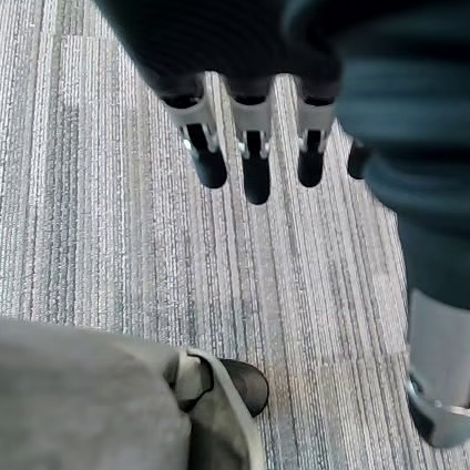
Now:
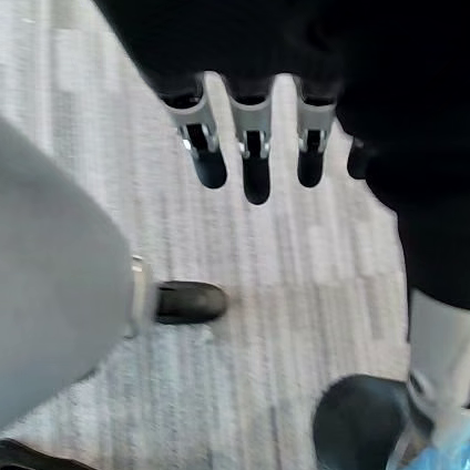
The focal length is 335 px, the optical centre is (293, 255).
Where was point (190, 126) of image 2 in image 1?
on the gripper
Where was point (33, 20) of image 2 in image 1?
[34, 24]
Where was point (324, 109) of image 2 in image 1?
on the gripper
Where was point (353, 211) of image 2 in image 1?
hidden
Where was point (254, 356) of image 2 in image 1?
[310, 465]
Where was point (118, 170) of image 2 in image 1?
[130, 203]
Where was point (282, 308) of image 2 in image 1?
[345, 390]
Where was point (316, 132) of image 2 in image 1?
on the gripper
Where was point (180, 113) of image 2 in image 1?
on the gripper
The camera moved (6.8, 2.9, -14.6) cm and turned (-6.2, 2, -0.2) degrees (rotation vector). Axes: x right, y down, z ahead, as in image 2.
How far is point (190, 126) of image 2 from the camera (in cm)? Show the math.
Match in image 1: it moves with the camera, so can't triangulate
Depth ≈ 13.4 cm
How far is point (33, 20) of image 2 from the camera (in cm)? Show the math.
Match in image 1: (34, 24)
Lens distortion: small
Without the rotation = (34, 24) rotated by (6.2, -2, 0.2) degrees = (-9, -43)
Shift in y = -43 − 20 = -63 px
Pixels from centre = -43 − 255 = -298 px
Depth = (focal length × move down − pixels from centre × move ahead) / shift = (335 × 2.9 − (-298) × (-14.6)) / (-63) = (971.5 − 4350.8) / (-63) = -3379.3 / (-63) = 53.6 cm
